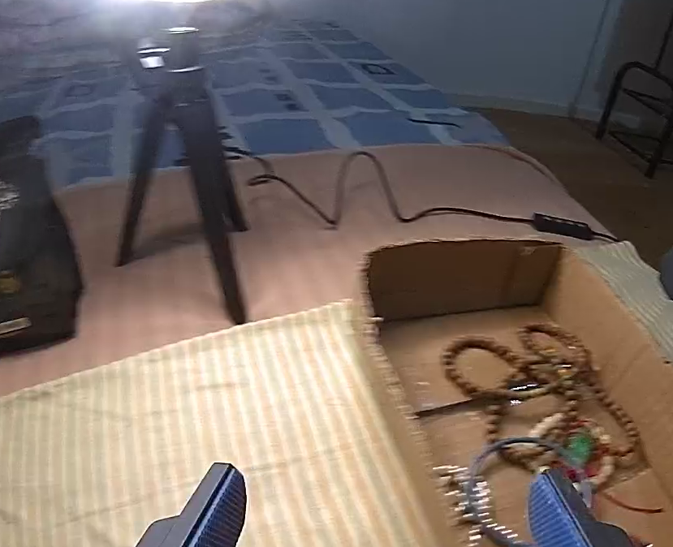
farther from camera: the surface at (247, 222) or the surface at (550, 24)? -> the surface at (550, 24)
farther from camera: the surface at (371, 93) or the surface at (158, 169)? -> the surface at (371, 93)
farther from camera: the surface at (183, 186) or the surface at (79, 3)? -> the surface at (79, 3)
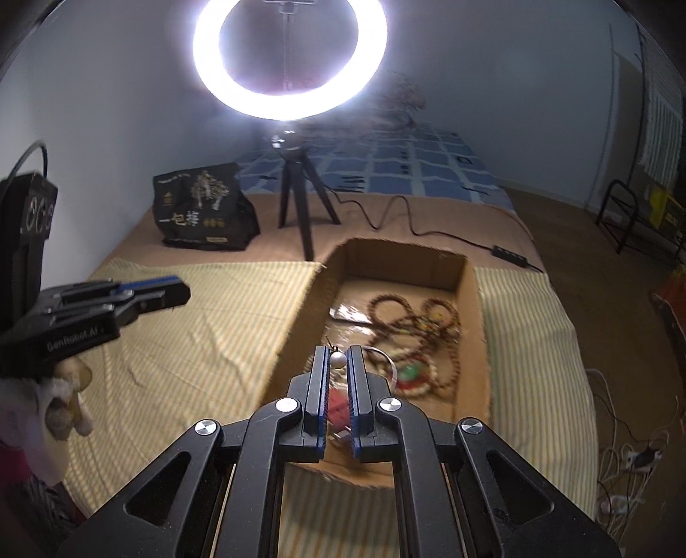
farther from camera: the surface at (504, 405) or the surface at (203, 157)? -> the surface at (203, 157)
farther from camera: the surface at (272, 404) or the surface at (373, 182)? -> the surface at (373, 182)
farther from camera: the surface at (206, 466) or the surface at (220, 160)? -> the surface at (220, 160)
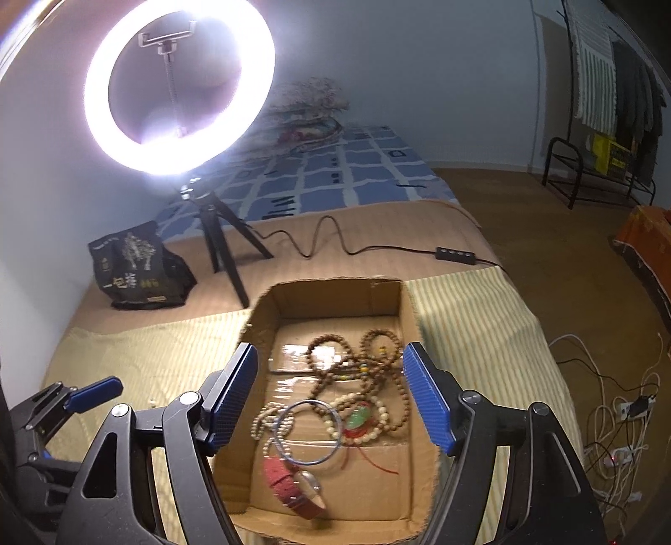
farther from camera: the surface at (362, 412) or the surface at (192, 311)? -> the surface at (192, 311)
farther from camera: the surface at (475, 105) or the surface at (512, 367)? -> the surface at (475, 105)
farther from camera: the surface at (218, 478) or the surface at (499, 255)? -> the surface at (499, 255)
